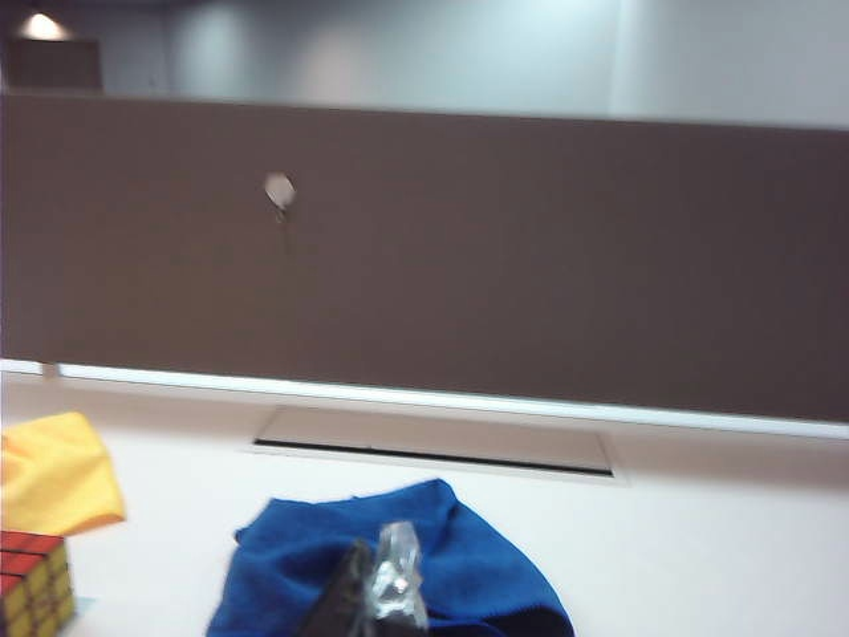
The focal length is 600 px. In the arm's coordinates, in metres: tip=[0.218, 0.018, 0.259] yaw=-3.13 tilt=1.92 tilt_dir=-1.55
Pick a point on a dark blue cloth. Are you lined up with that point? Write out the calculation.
Dark blue cloth: at (484, 589)
Going straight down, the gripper lands: below the image
Error right in the image: about 0.047 m
Error up in the image: about 0.281 m
Image right, in the arm's axes = (cos(yaw), sin(yaw)) = (cos(-3.13), sin(-3.13)) = (-1.000, -0.012)
Image up, in the arm's axes = (-sin(yaw), cos(yaw)) = (0.012, -1.000)
Move = error right * image right + error up * image up = 0.047 * (-1.000, -0.012) + 0.281 * (0.012, -1.000) = (-0.044, -0.282) m
New position = tip + move = (0.218, 0.018) + (-0.044, -0.282) = (0.174, -0.264) m
Distance to move = sqrt((-0.044)^2 + (-0.282)^2) = 0.285 m
Lined up (within 0.02 m)? 0.285 >= 0.02, so no
